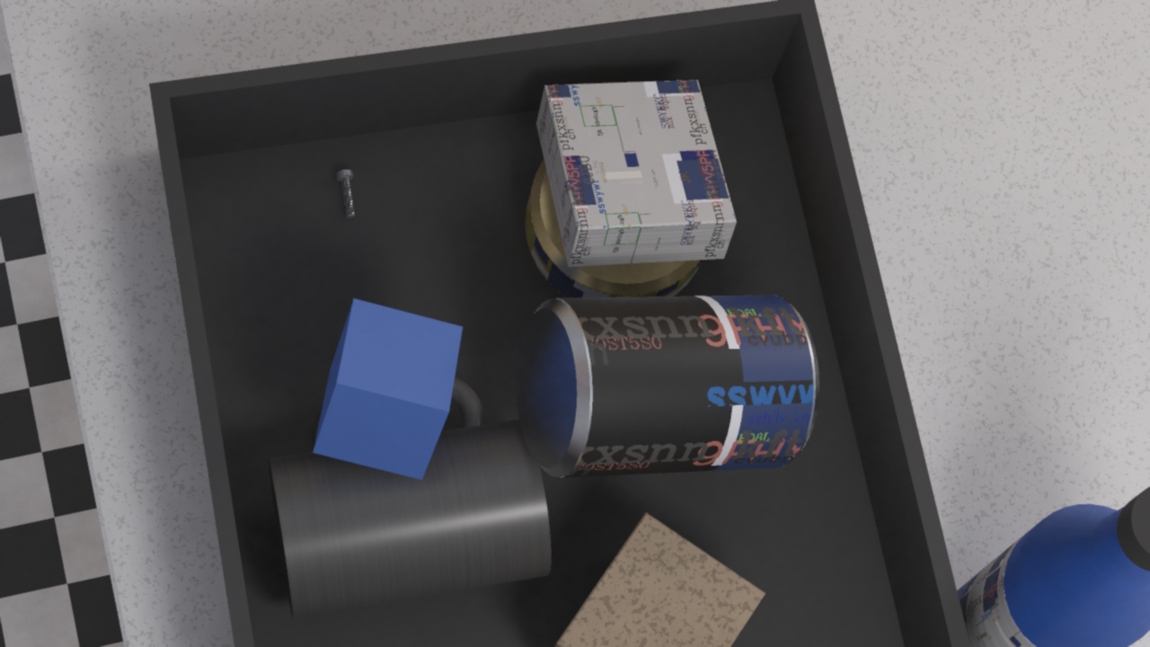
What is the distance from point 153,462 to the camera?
108.8 centimetres

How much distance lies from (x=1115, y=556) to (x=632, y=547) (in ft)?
0.688

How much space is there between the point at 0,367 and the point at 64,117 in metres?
0.803

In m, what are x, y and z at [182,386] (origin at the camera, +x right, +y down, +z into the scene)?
(-0.176, 0.028, 1.100)

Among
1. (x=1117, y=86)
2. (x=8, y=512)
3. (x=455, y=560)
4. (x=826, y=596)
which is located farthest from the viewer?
(x=8, y=512)

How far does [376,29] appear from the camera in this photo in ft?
3.821

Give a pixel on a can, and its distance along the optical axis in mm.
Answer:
(666, 385), 991 mm

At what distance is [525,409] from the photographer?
1031mm

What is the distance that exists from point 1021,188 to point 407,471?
346 millimetres

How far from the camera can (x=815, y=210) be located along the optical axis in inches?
44.61

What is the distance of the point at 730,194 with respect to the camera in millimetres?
1154

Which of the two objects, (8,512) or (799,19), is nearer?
(799,19)

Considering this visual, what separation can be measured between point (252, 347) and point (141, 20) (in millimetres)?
171

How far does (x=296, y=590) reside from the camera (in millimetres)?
1019

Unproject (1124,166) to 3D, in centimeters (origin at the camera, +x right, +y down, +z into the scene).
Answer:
(26.5, -7.6, 118.3)

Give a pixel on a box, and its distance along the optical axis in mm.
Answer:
(634, 172), 1069 mm

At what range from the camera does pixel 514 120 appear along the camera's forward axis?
1.154m

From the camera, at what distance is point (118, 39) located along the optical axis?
1.149 m
